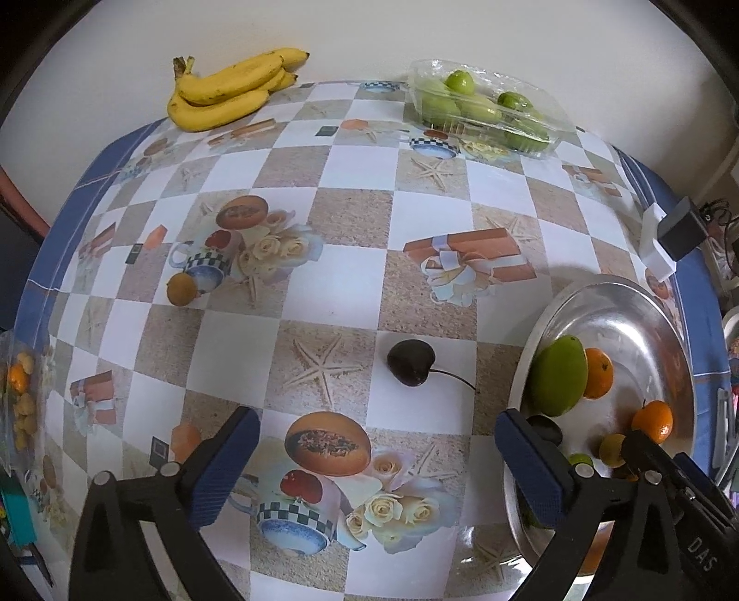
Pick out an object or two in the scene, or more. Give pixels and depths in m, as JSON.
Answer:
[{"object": "dark stemmed fruit", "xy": [410, 363], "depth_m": 0.158}, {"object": "small brownish fruit", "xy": [181, 289], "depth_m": 0.177}, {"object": "bowl", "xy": [614, 296], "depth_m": 0.165}]

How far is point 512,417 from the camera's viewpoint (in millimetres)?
96

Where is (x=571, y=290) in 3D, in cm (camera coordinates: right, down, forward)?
(13.3, -2.4, 15.7)

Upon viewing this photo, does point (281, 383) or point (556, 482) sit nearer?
point (556, 482)

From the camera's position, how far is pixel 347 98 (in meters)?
0.283

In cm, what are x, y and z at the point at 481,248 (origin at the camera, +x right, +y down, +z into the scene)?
(8.3, -6.0, 20.2)

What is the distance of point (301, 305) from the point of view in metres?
0.189

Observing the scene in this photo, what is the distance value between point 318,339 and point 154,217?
0.796 ft

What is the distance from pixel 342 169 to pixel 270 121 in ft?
0.504

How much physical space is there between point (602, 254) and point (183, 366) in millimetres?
381

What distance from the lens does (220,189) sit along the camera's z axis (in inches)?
9.00

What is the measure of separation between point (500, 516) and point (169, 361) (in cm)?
26.1

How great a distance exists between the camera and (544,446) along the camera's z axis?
76 mm

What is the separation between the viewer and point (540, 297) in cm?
18.9

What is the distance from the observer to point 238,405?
0.549 ft

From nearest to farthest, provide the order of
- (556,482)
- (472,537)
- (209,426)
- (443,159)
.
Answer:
(556,482) → (472,537) → (209,426) → (443,159)

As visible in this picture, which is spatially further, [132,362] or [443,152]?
[443,152]

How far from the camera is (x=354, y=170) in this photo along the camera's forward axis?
9.01 inches
